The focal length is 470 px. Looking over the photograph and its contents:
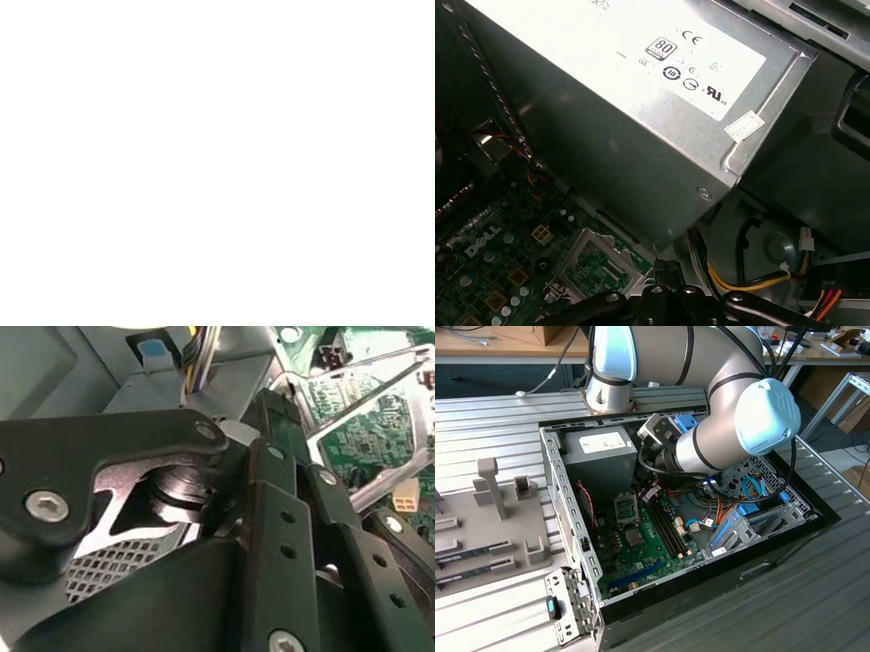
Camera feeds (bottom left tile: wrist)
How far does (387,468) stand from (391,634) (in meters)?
0.152

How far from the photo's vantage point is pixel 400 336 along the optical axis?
15.9 cm

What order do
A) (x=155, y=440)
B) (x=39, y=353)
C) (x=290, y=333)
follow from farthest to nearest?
(x=39, y=353) > (x=290, y=333) > (x=155, y=440)

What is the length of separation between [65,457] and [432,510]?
187 mm

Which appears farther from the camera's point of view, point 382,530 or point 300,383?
point 300,383

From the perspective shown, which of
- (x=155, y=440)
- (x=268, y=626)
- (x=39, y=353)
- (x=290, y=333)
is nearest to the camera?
(x=268, y=626)

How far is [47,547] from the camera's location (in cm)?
7.1

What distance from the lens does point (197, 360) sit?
184 millimetres

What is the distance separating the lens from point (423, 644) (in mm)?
78

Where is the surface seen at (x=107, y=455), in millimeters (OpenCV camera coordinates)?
(-21, -7, 92)

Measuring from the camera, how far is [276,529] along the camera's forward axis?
8.9 cm

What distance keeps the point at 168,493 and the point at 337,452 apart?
0.414 feet

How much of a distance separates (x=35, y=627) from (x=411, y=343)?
0.151m

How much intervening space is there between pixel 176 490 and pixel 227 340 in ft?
0.364

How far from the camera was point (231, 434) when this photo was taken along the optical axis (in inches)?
5.20

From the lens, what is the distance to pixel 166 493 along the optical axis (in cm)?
11.4

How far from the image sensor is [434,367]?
0.523 feet

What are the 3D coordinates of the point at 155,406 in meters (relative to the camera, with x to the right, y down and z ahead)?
(-0.028, -0.038, 0.213)

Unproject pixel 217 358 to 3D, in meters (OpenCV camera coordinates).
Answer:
(0.000, -0.060, 0.212)

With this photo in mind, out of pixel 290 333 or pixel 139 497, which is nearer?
pixel 139 497

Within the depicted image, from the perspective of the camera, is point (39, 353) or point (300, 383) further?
point (39, 353)

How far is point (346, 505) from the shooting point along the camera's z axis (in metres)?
0.120

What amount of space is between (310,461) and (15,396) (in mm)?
138
